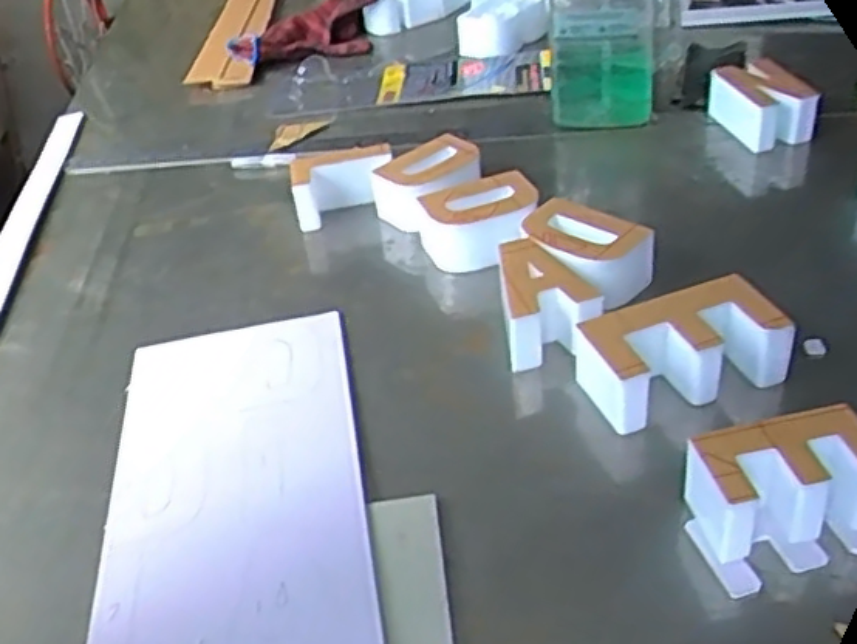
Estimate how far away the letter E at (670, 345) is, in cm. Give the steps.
Edges: (580, 385), (789, 317)
Actual size ~ 13.1 cm
Size in the image = sqrt((789 - 580)**2 + (385 - 317)**2) = 220 px
Focal length ~ 890 px
Depth = focal length * actual size / size in the image = 890 * 13.1 / 220 = 53.0 cm
